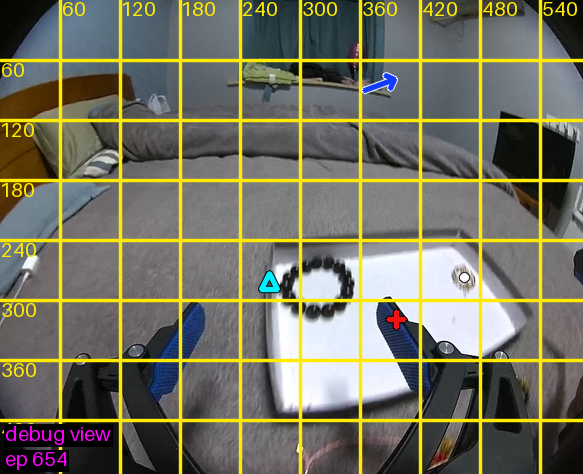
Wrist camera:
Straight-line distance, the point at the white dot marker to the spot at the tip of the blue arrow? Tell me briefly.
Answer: Looks like 240.1cm.
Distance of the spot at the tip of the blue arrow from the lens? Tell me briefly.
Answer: 169.4cm from the camera.
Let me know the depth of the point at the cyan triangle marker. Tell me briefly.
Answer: 21.2cm, roughly.
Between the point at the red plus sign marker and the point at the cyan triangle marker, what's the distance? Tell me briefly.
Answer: Approximately 14.2cm.
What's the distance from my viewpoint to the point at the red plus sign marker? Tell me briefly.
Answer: That's 8.8cm.
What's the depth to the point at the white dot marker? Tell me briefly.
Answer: It's 23.8cm away.
